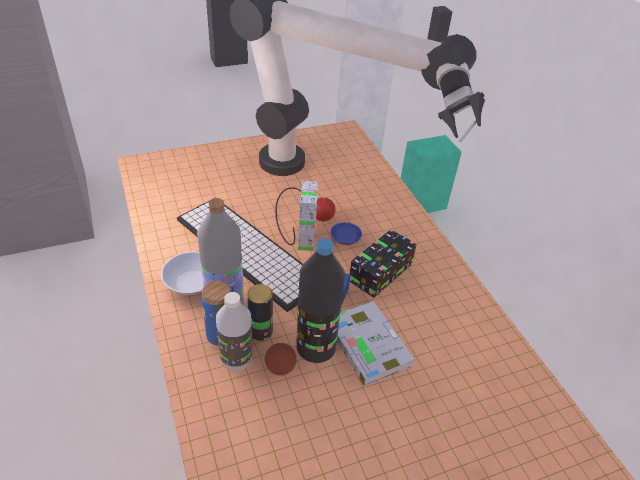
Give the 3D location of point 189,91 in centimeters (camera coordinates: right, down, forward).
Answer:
(-84.1, -95.7, 372.5)

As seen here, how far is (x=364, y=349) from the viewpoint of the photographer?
1244mm

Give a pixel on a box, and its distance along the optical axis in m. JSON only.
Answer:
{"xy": [382, 263], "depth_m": 1.372}

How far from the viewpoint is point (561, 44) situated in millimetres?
4595

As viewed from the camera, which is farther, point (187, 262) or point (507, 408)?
point (187, 262)

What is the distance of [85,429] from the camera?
1.99 m

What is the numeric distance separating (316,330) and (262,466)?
0.27 meters

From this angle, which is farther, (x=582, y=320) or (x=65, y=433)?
(x=582, y=320)

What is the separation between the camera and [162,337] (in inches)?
49.94

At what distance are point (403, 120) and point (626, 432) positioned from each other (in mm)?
2172

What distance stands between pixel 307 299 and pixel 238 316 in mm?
139

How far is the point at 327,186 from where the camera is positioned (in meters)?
1.70

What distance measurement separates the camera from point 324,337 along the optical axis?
3.886 ft

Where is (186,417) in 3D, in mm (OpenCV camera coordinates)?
(-261, 347, 1132)

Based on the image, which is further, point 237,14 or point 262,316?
point 237,14

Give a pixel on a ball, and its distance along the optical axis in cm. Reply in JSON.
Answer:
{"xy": [280, 359], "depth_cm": 117.1}

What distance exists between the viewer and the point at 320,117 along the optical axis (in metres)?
3.58

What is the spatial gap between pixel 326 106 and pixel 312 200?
2.41 m

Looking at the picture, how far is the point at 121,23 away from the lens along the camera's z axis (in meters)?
4.42
